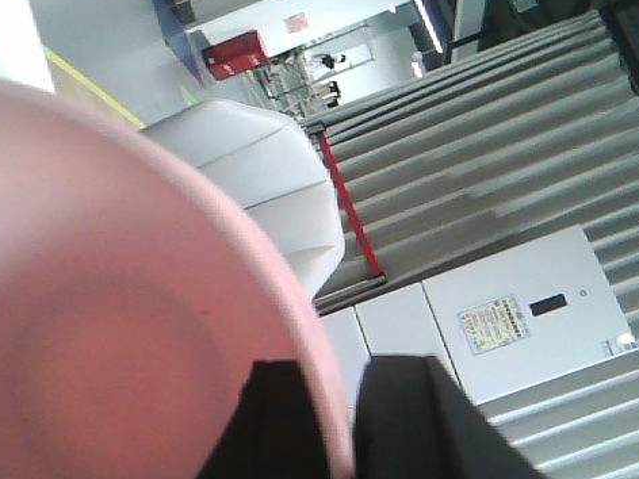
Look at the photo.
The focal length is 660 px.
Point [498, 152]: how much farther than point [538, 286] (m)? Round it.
0.9
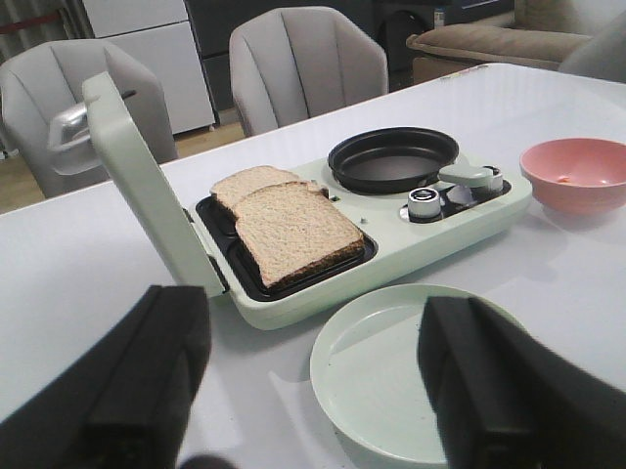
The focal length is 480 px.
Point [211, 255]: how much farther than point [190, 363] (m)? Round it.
0.4
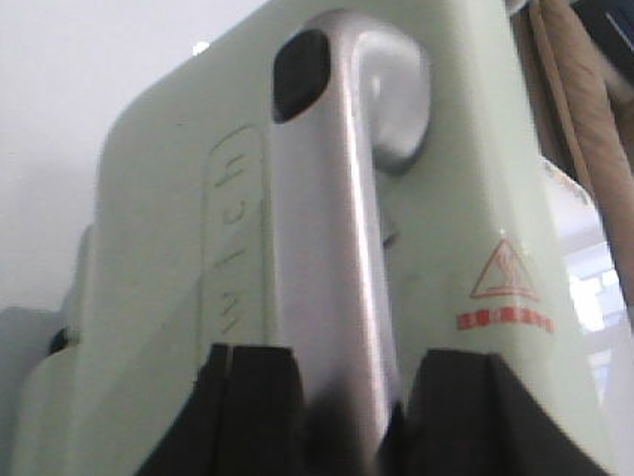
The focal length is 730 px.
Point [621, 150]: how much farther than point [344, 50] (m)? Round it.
1.4
